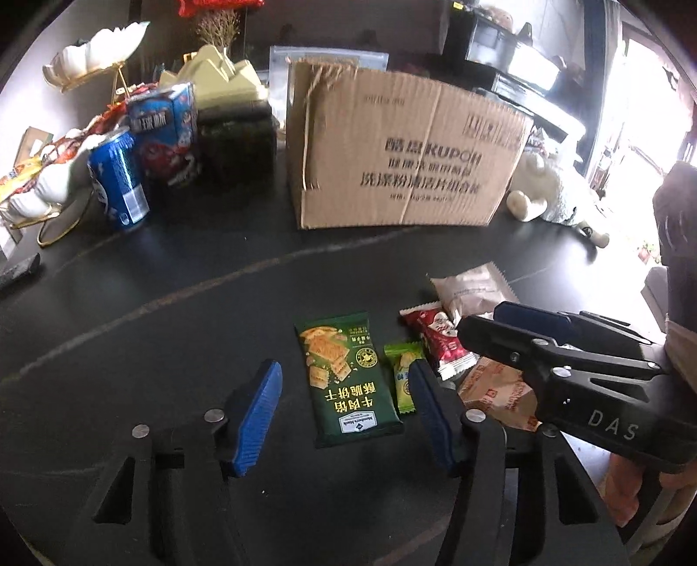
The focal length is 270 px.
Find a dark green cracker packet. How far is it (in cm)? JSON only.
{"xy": [349, 392], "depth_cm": 15.1}
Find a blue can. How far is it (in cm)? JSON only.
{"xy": [124, 211], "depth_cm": 20.3}
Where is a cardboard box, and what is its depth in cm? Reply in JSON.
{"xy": [383, 148], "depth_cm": 19.0}
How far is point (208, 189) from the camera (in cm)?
28.2
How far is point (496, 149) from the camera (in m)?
0.203
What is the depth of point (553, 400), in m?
0.064
